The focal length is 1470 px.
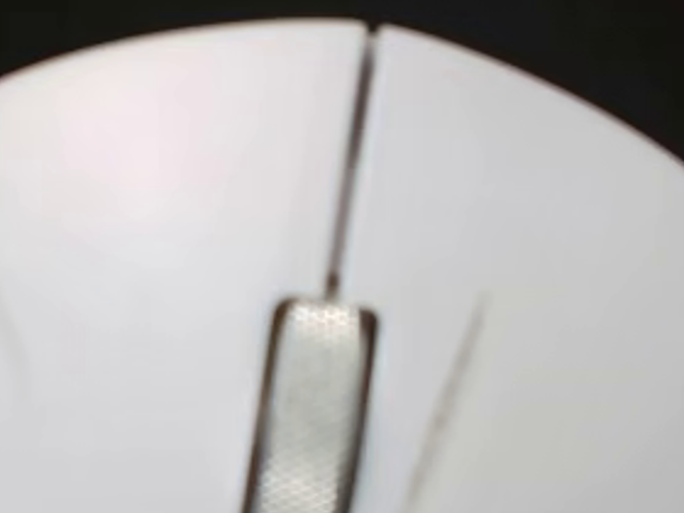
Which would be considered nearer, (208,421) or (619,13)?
(208,421)

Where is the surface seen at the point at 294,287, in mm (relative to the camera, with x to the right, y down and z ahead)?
(-3, 2, 82)

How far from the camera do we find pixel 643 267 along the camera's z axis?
8.6 cm

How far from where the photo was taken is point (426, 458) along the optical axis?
0.269ft

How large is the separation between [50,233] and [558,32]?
5.1cm

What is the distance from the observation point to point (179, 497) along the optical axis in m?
0.081

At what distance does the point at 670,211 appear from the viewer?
87mm

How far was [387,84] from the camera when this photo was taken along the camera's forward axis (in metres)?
0.084

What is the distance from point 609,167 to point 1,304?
36 millimetres

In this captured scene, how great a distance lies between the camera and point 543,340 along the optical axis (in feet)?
0.275

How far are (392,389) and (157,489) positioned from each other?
0.56 inches

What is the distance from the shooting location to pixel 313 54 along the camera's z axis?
84mm

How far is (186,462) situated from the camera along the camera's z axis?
8.1 cm

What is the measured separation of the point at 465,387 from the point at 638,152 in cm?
1.7

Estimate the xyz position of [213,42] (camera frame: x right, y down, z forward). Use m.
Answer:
(-0.007, -0.012, 0.084)

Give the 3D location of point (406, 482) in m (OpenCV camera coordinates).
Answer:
(0.004, 0.012, 0.082)

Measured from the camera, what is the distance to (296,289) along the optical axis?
82 mm

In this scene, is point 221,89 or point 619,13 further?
point 619,13

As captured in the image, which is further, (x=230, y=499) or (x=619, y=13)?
(x=619, y=13)
